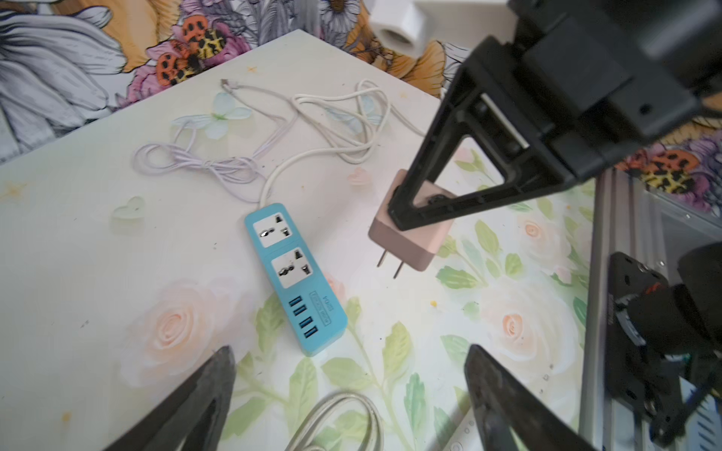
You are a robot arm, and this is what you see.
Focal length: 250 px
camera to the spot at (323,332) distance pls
~23.9 centimeters
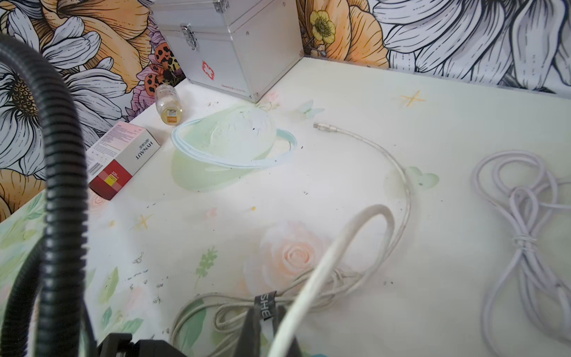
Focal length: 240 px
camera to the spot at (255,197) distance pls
~31.7 centimeters
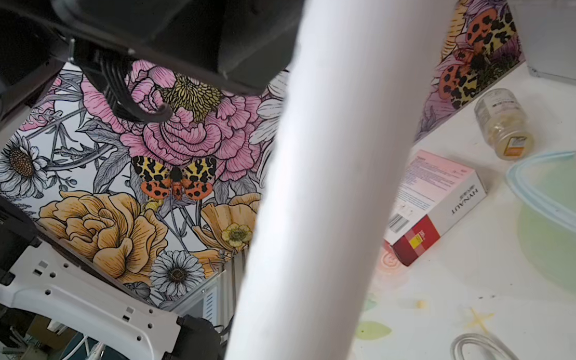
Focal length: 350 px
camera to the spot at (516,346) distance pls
~33.1 centimeters
